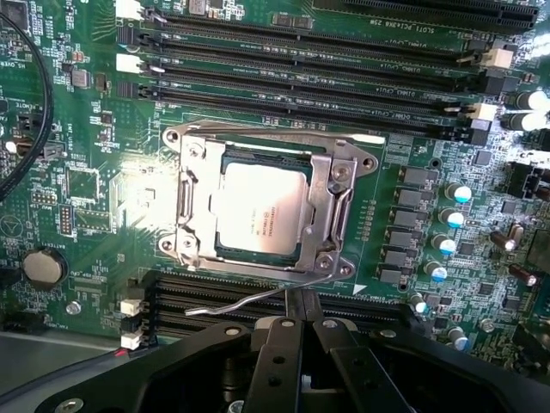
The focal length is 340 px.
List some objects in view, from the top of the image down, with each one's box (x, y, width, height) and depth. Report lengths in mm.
- green computer motherboard: [0, 0, 550, 368]; 159 mm
- black cable: [0, 11, 54, 191]; 142 mm
- black memory slot: [159, 12, 315, 55]; 144 mm
- black memory slot: [156, 40, 299, 52]; 147 mm
- black memory slot: [151, 65, 291, 50]; 150 mm
- black memory slot: [148, 87, 294, 51]; 153 mm
- silver cylindrical capacitor: [514, 90, 36, 21]; 144 mm
- silver cylindrical capacitor: [501, 112, 46, 20]; 144 mm
- metal CPU socket bracket: [158, 121, 221, 161]; 155 mm
- silver cylindrical capacitor: [444, 183, 28, 20]; 154 mm
- silver cylindrical capacitor: [438, 208, 27, 20]; 157 mm
- silver cylindrical capacitor: [490, 231, 26, 21]; 161 mm
- silver cylindrical capacitor: [431, 234, 25, 22]; 161 mm
- silver cylindrical capacitor: [424, 261, 24, 21]; 164 mm
- silver cylindrical capacitor: [508, 263, 29, 24]; 166 mm
- silver cylindrical capacitor: [409, 293, 18, 20]; 173 mm
- silver cylindrical capacitor: [448, 326, 21, 25]; 178 mm
- black cable: [0, 350, 119, 56]; 157 mm

